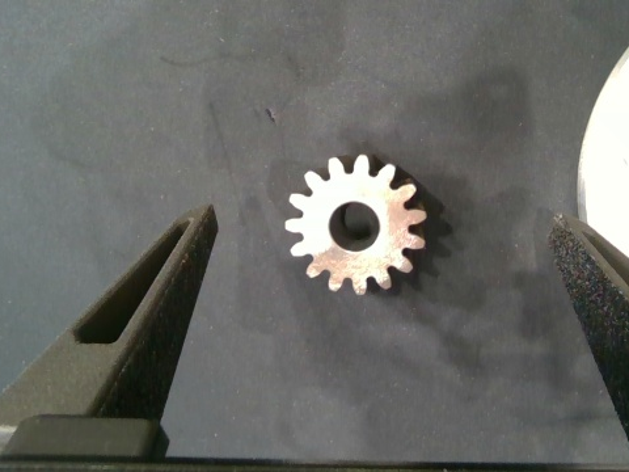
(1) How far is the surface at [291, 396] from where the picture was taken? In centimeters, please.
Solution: 16.9 cm.
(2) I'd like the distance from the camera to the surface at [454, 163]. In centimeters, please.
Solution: 13.8 cm.
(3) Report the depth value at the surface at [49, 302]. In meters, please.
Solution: 0.180 m.
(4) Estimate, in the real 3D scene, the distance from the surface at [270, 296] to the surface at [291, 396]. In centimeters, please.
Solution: 4.2 cm.
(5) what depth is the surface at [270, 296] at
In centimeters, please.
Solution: 16.1 cm.
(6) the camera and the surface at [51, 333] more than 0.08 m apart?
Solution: Yes.
